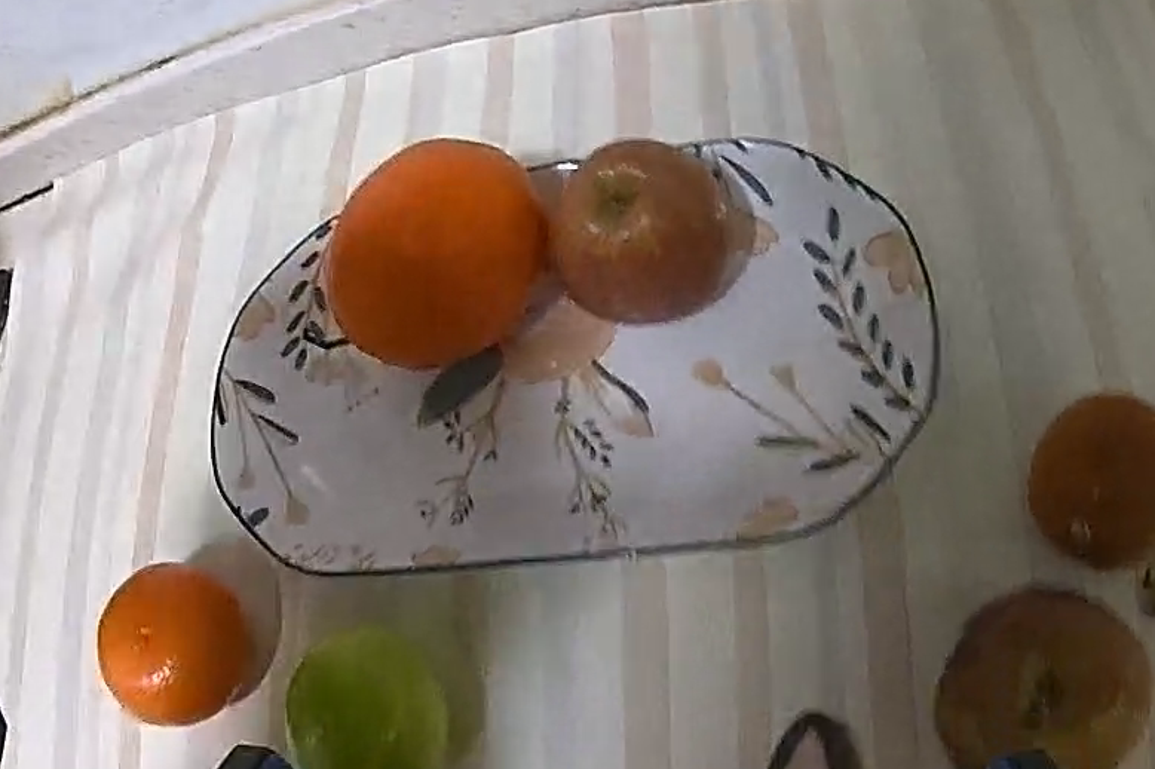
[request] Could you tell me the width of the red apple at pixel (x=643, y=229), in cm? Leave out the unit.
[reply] 5.9
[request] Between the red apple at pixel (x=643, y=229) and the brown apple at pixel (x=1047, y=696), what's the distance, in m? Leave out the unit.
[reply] 0.184
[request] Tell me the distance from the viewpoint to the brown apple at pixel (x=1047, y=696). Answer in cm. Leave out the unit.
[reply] 22.6
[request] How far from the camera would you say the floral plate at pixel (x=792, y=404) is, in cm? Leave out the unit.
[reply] 31.2
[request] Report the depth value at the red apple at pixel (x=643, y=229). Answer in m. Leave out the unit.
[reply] 0.280
